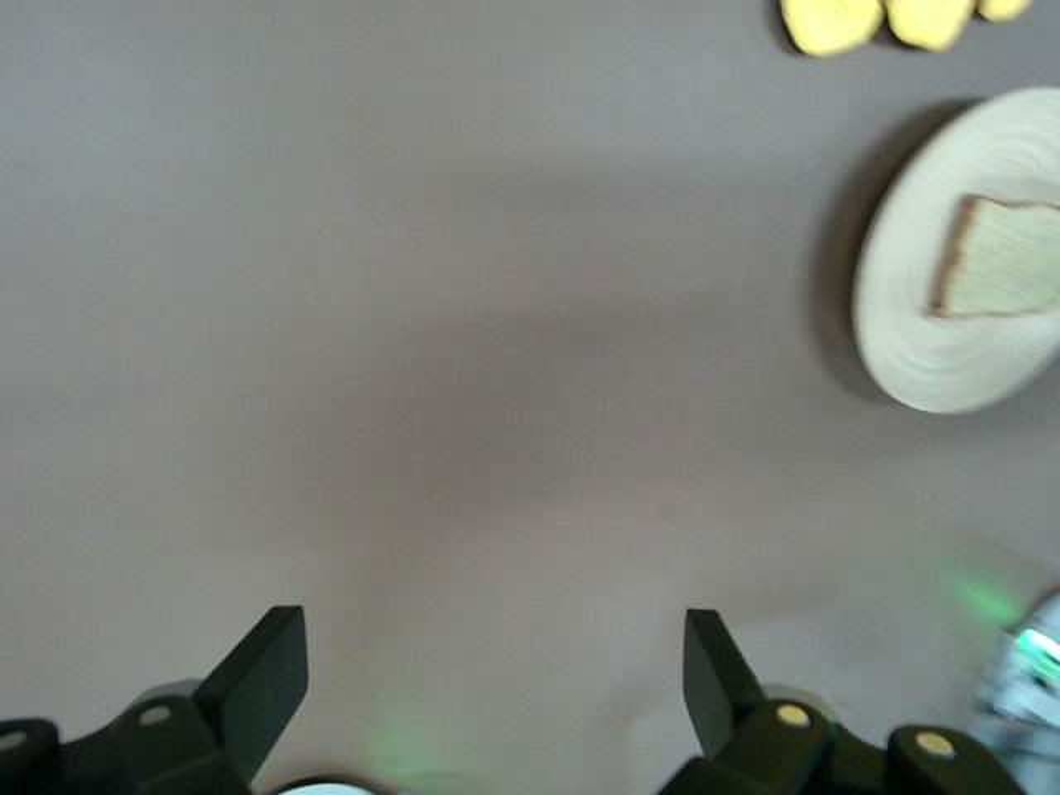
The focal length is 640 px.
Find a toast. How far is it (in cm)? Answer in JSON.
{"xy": [999, 255], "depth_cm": 61.1}
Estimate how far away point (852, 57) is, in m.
0.530
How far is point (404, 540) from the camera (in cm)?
57.6
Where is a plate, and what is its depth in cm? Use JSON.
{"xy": [926, 355], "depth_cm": 64.7}
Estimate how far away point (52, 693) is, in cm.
53.3
